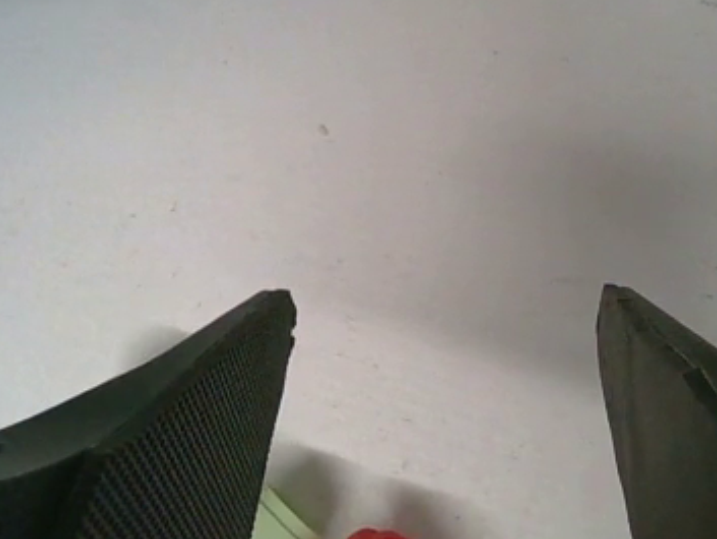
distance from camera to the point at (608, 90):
24.6 cm
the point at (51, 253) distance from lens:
27.5 cm
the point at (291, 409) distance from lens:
24.8 cm
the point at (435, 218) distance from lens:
25.0 cm
